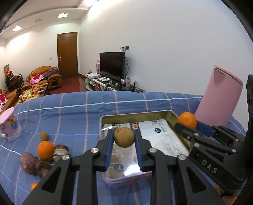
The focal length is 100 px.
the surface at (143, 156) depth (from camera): 7.2 cm
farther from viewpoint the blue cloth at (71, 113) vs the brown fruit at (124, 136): The blue cloth
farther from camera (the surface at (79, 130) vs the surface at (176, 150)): The surface at (79, 130)
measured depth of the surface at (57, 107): 25.4 cm
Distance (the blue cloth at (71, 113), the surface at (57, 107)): 5.7 cm
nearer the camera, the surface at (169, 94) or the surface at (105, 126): The surface at (105, 126)
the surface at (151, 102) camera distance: 29.5 cm
